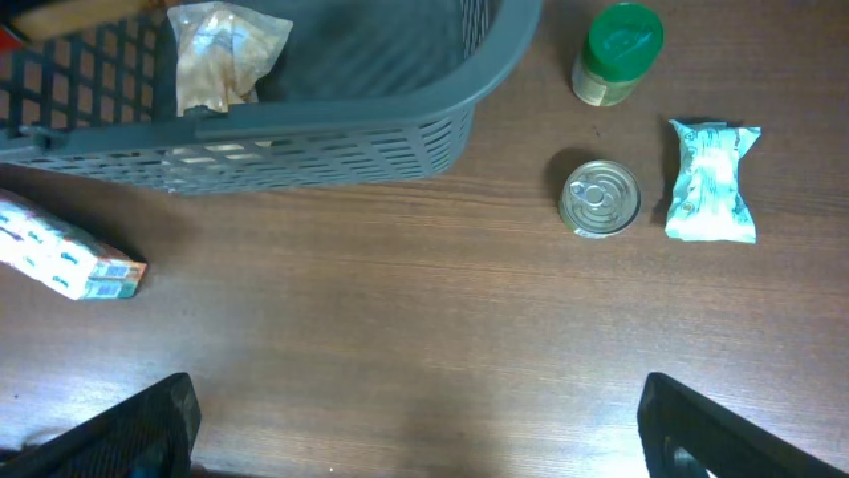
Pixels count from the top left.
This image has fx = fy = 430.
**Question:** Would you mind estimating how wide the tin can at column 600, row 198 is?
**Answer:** 7.6 cm

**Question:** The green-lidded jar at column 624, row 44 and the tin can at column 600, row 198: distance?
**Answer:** 14.3 cm

